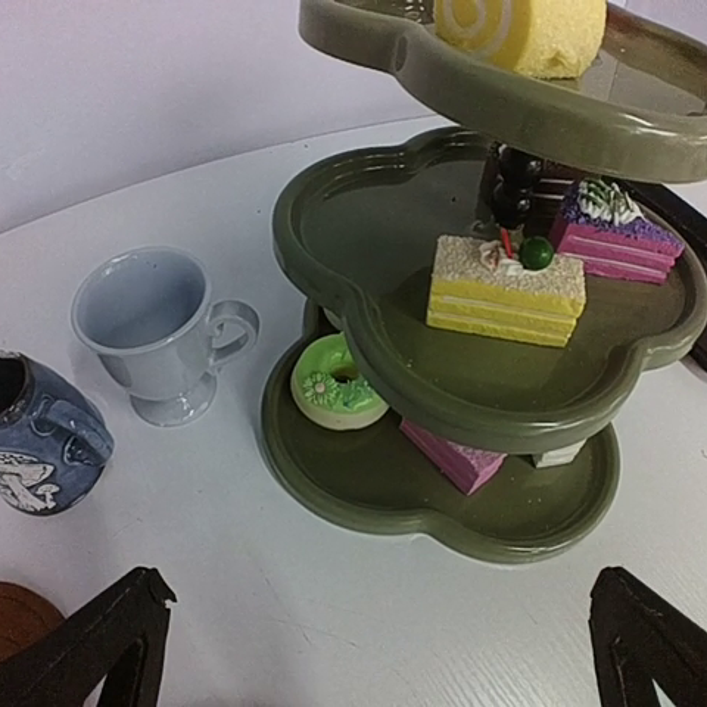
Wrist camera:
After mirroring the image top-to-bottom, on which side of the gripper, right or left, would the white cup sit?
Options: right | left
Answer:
left
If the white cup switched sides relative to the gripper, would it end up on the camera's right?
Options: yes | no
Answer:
yes
